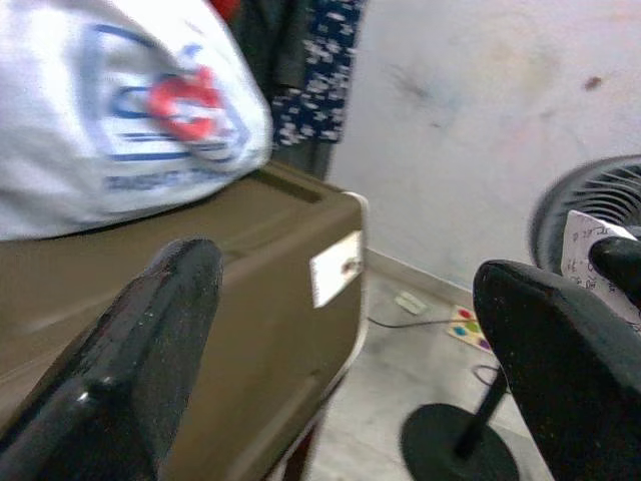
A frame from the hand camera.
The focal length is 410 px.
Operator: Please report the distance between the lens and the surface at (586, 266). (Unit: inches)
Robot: 9.0 in.
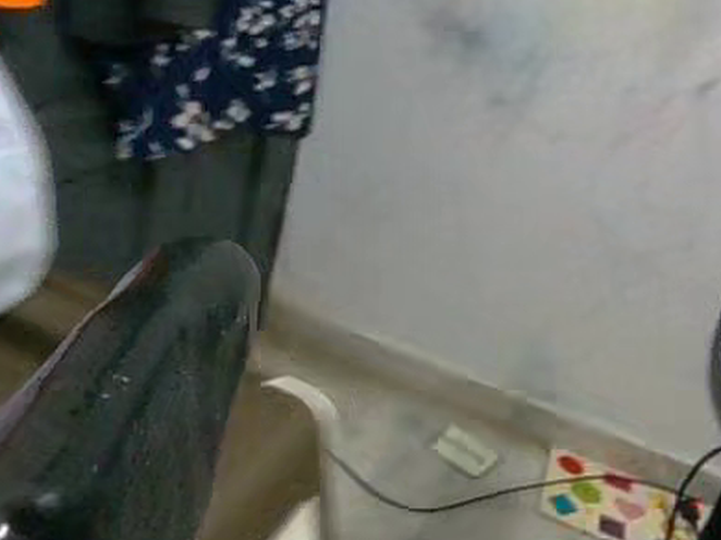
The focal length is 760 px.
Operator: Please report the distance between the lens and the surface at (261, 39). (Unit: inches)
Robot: 41.1 in.
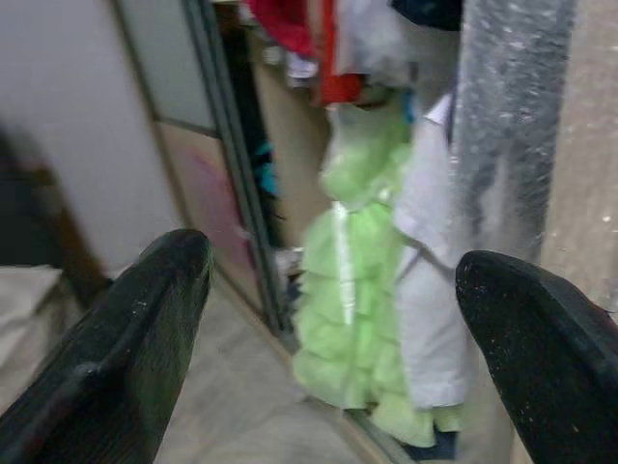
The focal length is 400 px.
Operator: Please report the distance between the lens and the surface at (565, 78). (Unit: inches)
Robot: 9.0 in.
